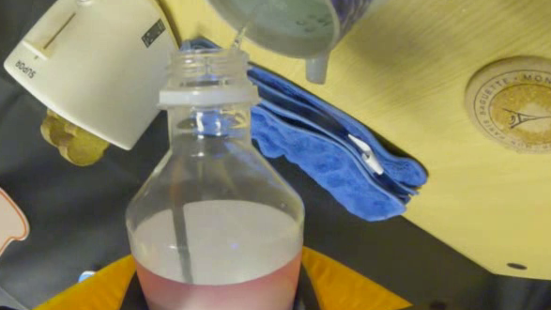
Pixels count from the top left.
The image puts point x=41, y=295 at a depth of 0.345 meters.
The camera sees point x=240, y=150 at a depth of 0.097 meters.
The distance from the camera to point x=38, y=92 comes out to 0.200 meters.
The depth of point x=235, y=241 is 0.085 meters.
